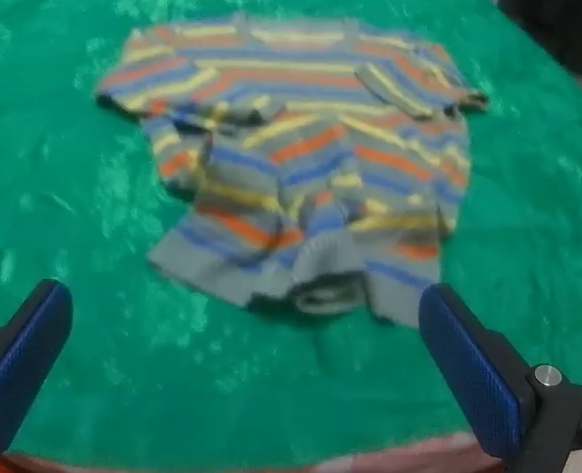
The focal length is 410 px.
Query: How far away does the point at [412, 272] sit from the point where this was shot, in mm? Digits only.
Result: 297
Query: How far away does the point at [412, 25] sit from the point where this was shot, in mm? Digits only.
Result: 572
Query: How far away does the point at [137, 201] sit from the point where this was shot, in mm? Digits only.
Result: 327
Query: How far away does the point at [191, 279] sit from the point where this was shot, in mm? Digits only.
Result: 284
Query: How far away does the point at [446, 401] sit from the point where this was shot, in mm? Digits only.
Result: 268
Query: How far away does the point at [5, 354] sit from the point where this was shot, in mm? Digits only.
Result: 73
